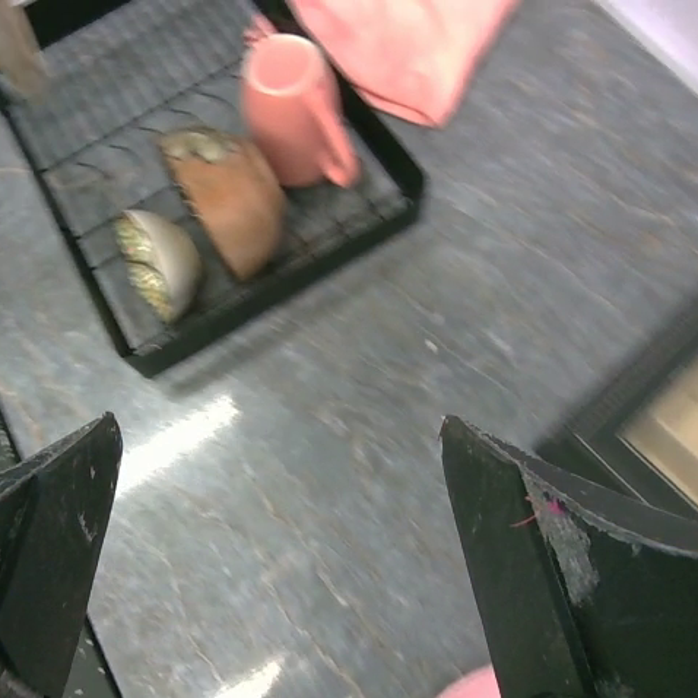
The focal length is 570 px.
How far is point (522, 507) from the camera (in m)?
0.099
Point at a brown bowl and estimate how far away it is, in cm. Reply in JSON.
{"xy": [232, 202], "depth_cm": 40.6}
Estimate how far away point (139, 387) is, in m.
0.502
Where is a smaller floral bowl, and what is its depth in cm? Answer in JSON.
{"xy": [156, 263], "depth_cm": 44.6}
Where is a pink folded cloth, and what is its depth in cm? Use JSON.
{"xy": [408, 44], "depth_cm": 55.5}
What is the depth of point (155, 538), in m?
0.461
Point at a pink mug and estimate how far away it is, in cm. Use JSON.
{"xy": [294, 105], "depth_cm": 43.2}
